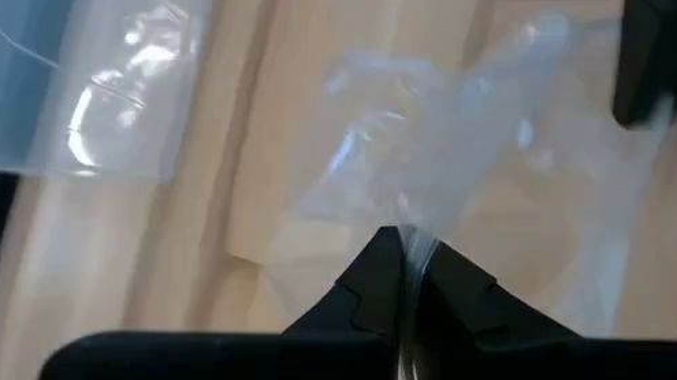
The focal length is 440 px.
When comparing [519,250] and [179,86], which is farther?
[179,86]

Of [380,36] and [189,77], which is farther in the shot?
[189,77]

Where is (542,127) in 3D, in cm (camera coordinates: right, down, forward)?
(8.1, -2.5, 17.4)

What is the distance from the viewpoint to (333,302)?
0.068 m

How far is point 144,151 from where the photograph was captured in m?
0.271

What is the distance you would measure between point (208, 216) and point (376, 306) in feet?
0.625

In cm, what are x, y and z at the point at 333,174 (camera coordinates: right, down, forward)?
(-0.2, -0.8, 21.2)

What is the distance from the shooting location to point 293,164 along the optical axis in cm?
22.3

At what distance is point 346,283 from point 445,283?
1.6 centimetres

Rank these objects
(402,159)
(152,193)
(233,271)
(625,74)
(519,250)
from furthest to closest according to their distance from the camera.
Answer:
(152,193) > (233,271) > (402,159) > (519,250) > (625,74)

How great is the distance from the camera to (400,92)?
0.667 feet

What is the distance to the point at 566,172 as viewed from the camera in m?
0.167

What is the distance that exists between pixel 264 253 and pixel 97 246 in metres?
0.125

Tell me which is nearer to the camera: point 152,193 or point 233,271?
point 233,271

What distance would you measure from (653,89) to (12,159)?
38.3 cm

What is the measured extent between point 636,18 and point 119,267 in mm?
273

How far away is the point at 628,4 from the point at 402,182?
107 millimetres

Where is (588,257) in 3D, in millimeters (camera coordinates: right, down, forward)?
(91, 25, 160)

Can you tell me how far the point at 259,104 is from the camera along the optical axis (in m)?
0.239

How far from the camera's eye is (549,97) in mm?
174

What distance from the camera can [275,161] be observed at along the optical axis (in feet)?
0.747

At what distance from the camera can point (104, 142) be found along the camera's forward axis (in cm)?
29.0

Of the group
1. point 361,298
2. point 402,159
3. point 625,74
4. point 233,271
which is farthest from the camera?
point 233,271
